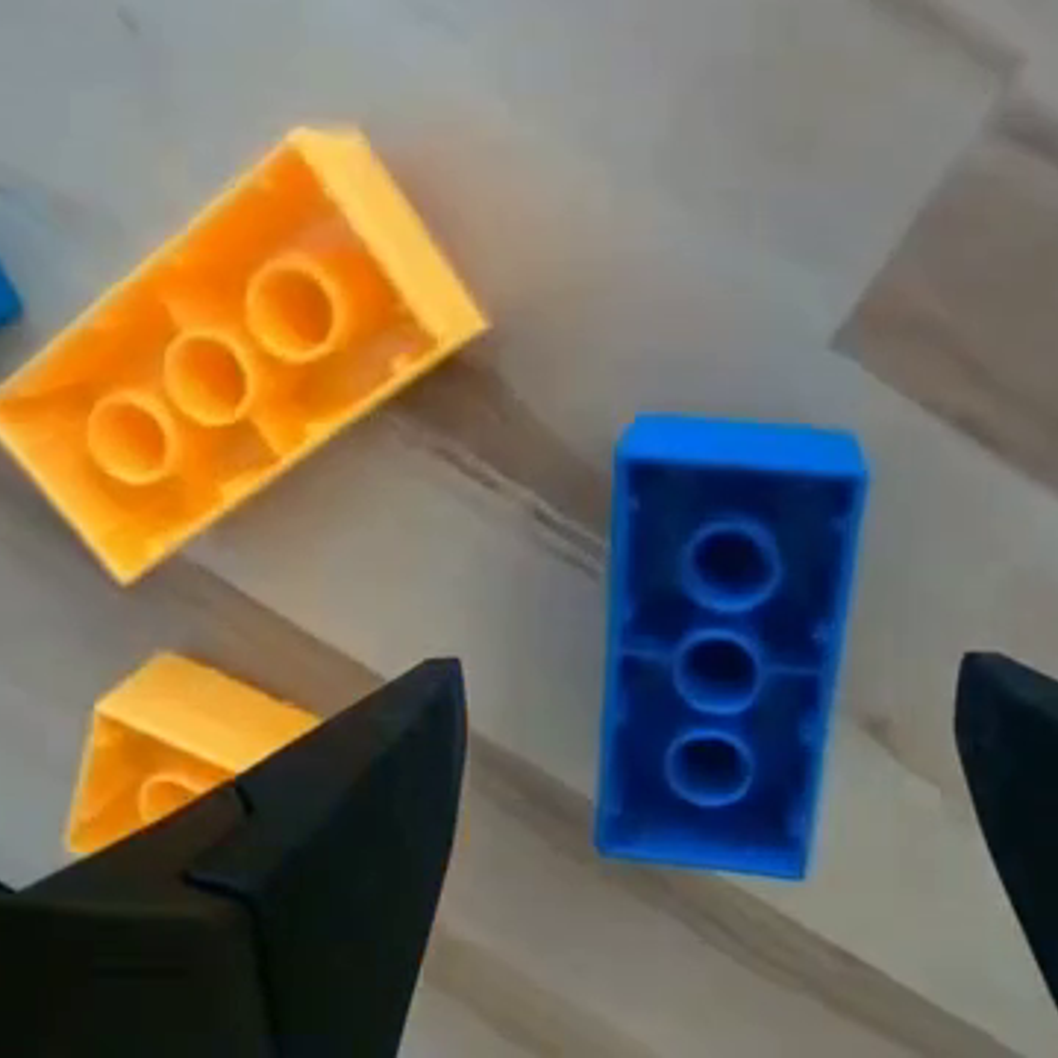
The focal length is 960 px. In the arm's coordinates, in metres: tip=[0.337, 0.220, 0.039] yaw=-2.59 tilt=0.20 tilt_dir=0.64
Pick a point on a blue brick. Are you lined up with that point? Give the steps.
Blue brick: at (733, 648)
Where the gripper would land: (733, 621)
Offset right in the image ≈ 0.000 m
Offset up in the image ≈ -0.005 m
Image right, in the arm's axes = (cos(yaw), sin(yaw)) = (cos(-2.59), sin(-2.59)) = (-0.852, -0.524)
Image up, in the arm's axes = (-sin(yaw), cos(yaw)) = (0.524, -0.852)
Move = offset right × image right + offset up × image up = 0.000 × (-0.852, -0.524) + (-0.005) × (0.524, -0.852) = (-0.003, 0.004) m
New position = tip + move = (0.337, 0.220) + (-0.003, 0.004) = (0.334, 0.224) m
Distance to move = √((-0.003)² + 0.004²) = 0.005 m
Lined up (within 0.02 m)? 0.005 < 0.02, so yes
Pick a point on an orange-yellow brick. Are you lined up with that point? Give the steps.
Orange-yellow brick: at (230, 348)
Where the gripper would land: (733, 621)
Offset right in the image ≈ -0.070 m
Offset up in the image ≈ 0.033 m
Image right, in the arm's axes = (cos(yaw), sin(yaw)) = (cos(-2.59), sin(-2.59)) = (-0.852, -0.524)
Image up, in the arm's axes = (-sin(yaw), cos(yaw)) = (0.524, -0.852)
Move = offset right × image right + offset up × image up = -0.070 × (-0.852, -0.524) + 0.033 × (0.524, -0.852) = (0.077, 0.009) m
New position = tip + move = (0.337, 0.220) + (0.077, 0.009) = (0.414, 0.229) m
Distance to move = √(0.077² + 0.009²) = 0.078 m
Lined up (within 0.02 m)? 0.078 ≥ 0.02, so no
